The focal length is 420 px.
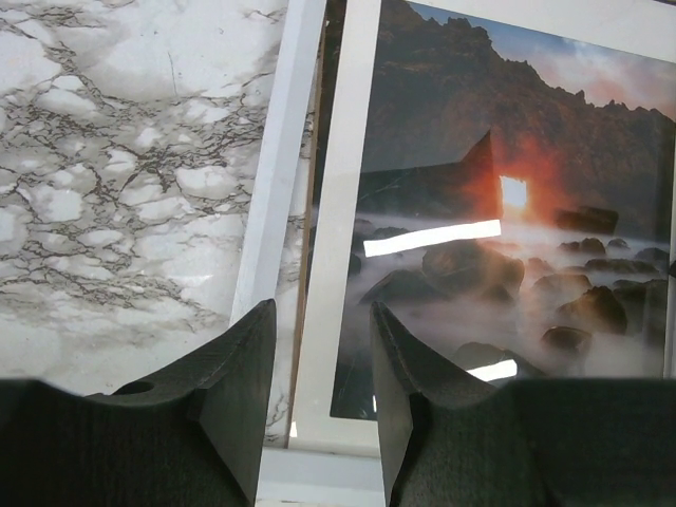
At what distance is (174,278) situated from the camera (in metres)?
0.271

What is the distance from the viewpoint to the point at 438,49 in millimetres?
307

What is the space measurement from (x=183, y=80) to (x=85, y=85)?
63 mm

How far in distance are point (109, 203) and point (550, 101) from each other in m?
0.329

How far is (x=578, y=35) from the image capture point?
0.327 meters

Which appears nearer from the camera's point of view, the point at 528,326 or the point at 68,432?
the point at 68,432

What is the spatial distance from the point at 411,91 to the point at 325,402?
229 mm

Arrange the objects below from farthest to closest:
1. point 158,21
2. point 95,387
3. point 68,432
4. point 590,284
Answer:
point 590,284 > point 158,21 > point 95,387 > point 68,432

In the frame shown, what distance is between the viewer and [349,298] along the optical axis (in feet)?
0.933

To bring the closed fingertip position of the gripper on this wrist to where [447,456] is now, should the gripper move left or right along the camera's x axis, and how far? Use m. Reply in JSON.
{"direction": "right", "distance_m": 0.020}

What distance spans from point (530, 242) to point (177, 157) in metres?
0.258

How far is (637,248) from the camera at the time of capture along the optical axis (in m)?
0.320

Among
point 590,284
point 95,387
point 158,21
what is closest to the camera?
point 95,387

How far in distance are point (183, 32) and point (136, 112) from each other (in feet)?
0.214

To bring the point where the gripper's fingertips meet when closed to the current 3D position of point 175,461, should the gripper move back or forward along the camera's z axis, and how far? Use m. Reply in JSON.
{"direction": "back", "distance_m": 0.090}

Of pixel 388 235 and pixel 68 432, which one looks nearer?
pixel 68 432

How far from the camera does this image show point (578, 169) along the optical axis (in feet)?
1.040

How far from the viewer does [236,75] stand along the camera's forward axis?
0.286 metres

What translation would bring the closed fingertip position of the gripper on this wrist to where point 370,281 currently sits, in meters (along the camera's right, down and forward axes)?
(0.027, -0.003, 0.138)

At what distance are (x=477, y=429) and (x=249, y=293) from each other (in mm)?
247

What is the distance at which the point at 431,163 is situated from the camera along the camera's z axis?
11.79 inches

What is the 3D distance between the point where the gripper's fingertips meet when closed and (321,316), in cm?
13.4

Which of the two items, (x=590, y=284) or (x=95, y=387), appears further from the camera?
(x=590, y=284)

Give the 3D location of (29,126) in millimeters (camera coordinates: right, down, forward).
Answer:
(-201, -85, 264)

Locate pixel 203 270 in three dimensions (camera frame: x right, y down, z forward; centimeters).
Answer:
(-9.1, 0.8, 27.4)

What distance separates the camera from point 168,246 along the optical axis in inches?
10.69

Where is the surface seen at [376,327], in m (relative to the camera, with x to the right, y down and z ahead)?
(0.011, 0.021, 0.125)
